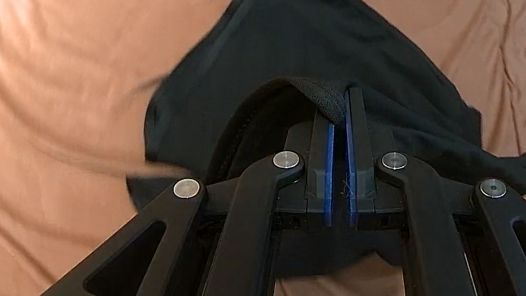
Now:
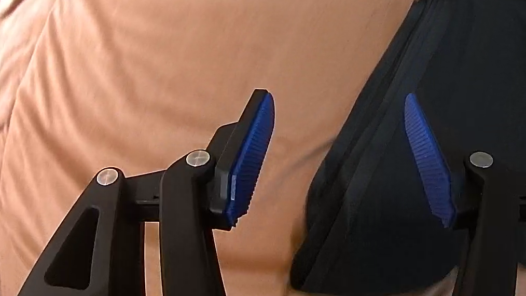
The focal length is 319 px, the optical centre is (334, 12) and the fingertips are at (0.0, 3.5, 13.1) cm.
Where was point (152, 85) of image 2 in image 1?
[58, 28]
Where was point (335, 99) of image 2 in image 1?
[176, 49]
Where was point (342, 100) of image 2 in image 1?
[180, 50]
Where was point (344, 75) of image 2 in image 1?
[183, 35]
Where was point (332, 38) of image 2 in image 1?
[180, 11]
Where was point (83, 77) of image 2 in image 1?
[10, 17]
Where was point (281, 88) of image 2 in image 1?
[142, 38]
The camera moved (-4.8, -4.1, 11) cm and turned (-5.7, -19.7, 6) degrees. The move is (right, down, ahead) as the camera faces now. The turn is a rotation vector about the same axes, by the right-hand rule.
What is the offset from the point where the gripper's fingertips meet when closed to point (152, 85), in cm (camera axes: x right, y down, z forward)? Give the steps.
Match in image 1: (58, 28)
Lens distortion: large, but it mostly cancels out here
With the camera's turn undone = (58, 28) rotated by (5.7, 19.7, -6) degrees = (212, 14)
Parallax in y = 14 - 85 = -71 px
Pixels from centre = 14 - 12 = 2 px
Depth = (focal length * move down - pixels from centre * move ahead) / parallax = (319 * (-4.1) - 2 * 11) / (-71) = (-1307.9 - 22) / (-71) = -1329.9 / (-71) = 18.7 cm
Right of the camera ~ -12.4 cm
Down from the camera ~ 5.0 cm
From the fingertips = (right, down, depth) - fingertips = (-12.4, 5.0, 18.7) - (0.0, 3.5, 13.1) = (-12.4, 1.5, 5.6) cm
Would closing now pinch that exact spot? no
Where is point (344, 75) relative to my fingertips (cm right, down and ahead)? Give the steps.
Match in image 1: (183, 35)
Lens distortion: large, but it mostly cancels out here
With the camera's turn undone = (183, 35) rotated by (5.7, 19.7, -6) degrees = (304, 11)
Parallax in y = 11 - 75 = -64 px
Pixels from centre = 11 - 12 = -1 px
Depth = (focal length * move down - pixels from centre * move ahead) / parallax = (319 * (-4.1) - (-1) * 11) / (-64) = (-1307.9 - (-11)) / (-64) = -1296.9 / (-64) = 20.3 cm
Right of the camera = (x - centre x) * depth / focal length = (344 - 334) * 20.3 / 319 = 0.6 cm
Down from the camera = (y - centre y) * depth / focal length = (75 - 12) * 20.3 / 319 = 4.0 cm
From the fingertips = (right, down, depth) - fingertips = (0.6, 4.0, 20.3) - (0.0, 3.5, 13.1) = (0.6, 0.5, 7.2) cm
Would closing now pinch that exact spot? no
